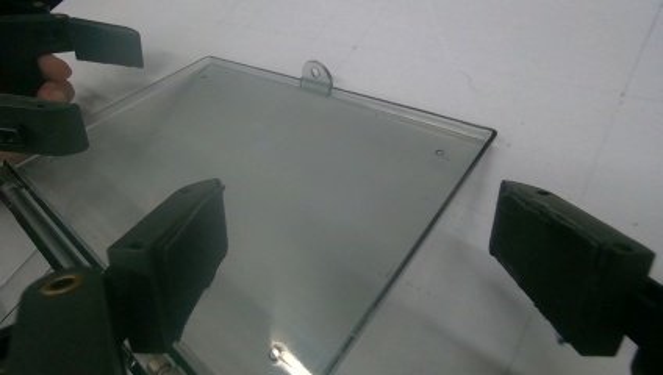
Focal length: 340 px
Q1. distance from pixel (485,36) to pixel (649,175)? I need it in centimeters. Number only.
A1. 9.0

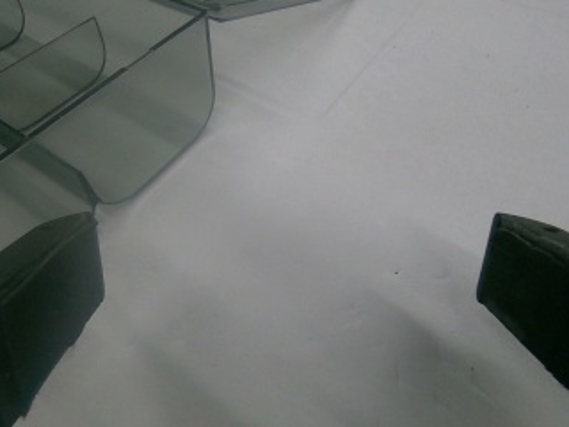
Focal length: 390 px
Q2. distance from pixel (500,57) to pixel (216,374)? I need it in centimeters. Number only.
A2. 18.4

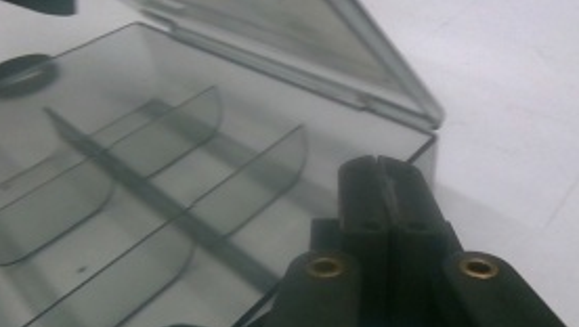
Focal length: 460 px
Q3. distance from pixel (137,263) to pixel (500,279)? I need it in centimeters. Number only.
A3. 14.5

